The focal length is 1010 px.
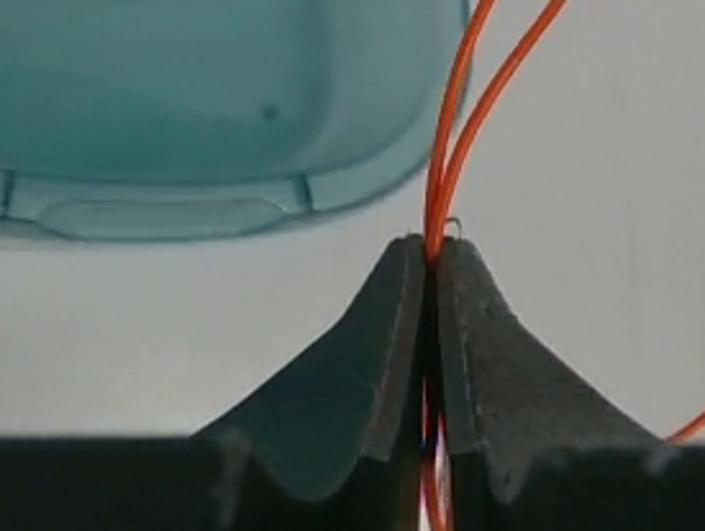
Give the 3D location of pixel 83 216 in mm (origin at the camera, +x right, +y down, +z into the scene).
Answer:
(-88, -17, 341)

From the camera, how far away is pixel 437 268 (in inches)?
5.07

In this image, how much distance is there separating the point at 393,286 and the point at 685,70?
1.554 feet

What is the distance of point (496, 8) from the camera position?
50.7 centimetres

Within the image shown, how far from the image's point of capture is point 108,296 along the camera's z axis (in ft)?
1.361

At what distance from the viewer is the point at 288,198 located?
0.360 m

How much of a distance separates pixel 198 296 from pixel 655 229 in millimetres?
240

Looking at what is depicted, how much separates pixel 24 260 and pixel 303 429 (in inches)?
13.67

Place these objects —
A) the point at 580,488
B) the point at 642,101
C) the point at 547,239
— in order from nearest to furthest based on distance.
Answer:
the point at 580,488 → the point at 547,239 → the point at 642,101

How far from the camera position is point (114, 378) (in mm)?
410

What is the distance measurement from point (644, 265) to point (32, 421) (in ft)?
0.974

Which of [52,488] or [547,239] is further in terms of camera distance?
[547,239]

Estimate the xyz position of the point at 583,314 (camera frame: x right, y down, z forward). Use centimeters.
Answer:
(11.3, 2.4, 49.1)

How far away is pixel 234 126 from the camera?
444 mm

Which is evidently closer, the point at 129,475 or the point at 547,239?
the point at 129,475

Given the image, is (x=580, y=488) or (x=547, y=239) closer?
(x=580, y=488)

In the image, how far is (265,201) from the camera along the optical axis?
358 mm

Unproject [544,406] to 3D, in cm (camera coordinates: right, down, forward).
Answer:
(1.6, 1.2, 8.6)

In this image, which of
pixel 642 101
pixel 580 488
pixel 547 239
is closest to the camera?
pixel 580 488

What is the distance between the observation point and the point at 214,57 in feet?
1.461

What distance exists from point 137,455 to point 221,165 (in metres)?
0.410

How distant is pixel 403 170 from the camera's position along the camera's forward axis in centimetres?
38.0
